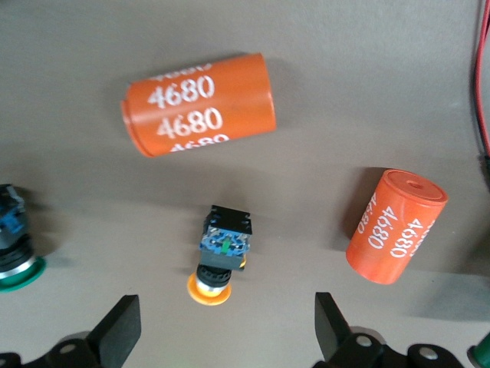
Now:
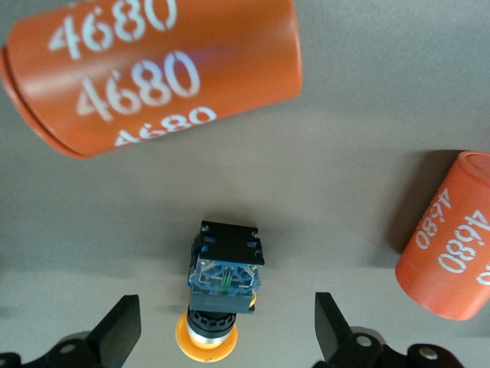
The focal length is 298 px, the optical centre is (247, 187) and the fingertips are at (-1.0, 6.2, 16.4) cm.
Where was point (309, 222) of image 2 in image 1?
[285, 211]
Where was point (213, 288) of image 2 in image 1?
[217, 249]
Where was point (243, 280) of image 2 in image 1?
[237, 244]
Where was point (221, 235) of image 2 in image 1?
[225, 214]
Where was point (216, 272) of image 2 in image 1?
[220, 237]
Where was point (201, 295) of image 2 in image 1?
[208, 253]
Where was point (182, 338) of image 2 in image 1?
[192, 288]
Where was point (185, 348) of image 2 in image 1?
[193, 294]
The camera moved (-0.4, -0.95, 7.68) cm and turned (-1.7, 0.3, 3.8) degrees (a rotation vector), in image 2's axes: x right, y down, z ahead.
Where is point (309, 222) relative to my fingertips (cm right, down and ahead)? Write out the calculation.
Match in image 1: (285, 211)
Lens distortion: small
With the camera's turn undone = (285, 211) rotated by (1.7, -0.3, -3.8) degrees = (285, 200)
Parallax in x = 285 − 309 = -24 px
Pixels from centre = 285 − 247 = 38 px
Depth = (focal length × move right − pixels from centre × move ahead) / parallax = (298 × (-0.4) − 38 × 7.68) / (-24) = (-119.2 − 291.84) / (-24) = -411.04 / (-24) = 17.1 cm
Right of the camera = (x − centre x) × depth / focal length = (309 − 247) × 17.1 / 298 = 3.6 cm
Down from the camera = (y − centre y) × depth / focal length = (222 − 187) × 17.1 / 298 = 2.0 cm
From the fingertips = (right, down, depth) − fingertips = (3.6, 2.0, 17.1) − (-1.0, 6.2, 16.4) = (4.6, -4.2, 0.7) cm
If I closed now, would that point be between the fingertips? no
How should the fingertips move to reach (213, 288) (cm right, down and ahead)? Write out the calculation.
Match in image 1: (217, 249)
Lens distortion: small
With the camera's turn undone = (217, 249) rotated by (1.7, -0.3, -3.8) degrees = (219, 242)
Parallax in y = 242 − 288 = -46 px
Pixels from centre = 242 − 187 = 55 px
Depth = (focal length × move down − pixels from centre × move ahead) / parallax = (298 × (-0.95) − 55 × 7.68) / (-46) = (-283.1 − 422.4) / (-46) = -705.5 / (-46) = 15.3 cm
Right of the camera = (x − centre x) × depth / focal length = (213 − 247) × 15.3 / 298 = -1.7 cm
Down from the camera = (y − centre y) × depth / focal length = (288 − 187) × 15.3 / 298 = 5.2 cm
From the fingertips = (right, down, depth) − fingertips = (-1.7, 5.2, 15.3) − (-1.0, 6.2, 16.4) = (-0.7, -1.0, -1.1) cm
If I closed now, would that point be between the fingertips? maybe
